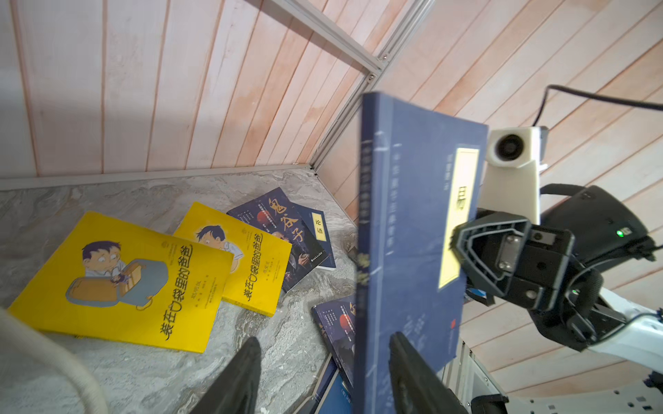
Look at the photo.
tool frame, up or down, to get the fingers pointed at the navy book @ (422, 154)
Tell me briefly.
You'd move up.
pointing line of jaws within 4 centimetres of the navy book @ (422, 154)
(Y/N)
N
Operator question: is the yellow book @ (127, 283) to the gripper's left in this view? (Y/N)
Y
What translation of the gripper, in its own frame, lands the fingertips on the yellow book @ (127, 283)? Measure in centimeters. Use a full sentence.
You'd move 26.7 centimetres to the left, 13.5 centimetres down and 17.7 centimetres forward.
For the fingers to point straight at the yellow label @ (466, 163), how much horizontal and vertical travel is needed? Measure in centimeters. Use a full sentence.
To line the gripper up with the yellow label @ (466, 163), it should move 9.0 centimetres to the right and 4.7 centimetres up.
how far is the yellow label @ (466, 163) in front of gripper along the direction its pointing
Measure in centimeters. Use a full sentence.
The gripper's remaining advance to be level with the yellow label @ (466, 163) is 8.3 centimetres.
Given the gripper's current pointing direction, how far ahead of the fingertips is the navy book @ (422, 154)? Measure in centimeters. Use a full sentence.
Counting only the direction the gripper points, the navy book @ (422, 154) is ahead of the jaw tips by 5.4 centimetres.
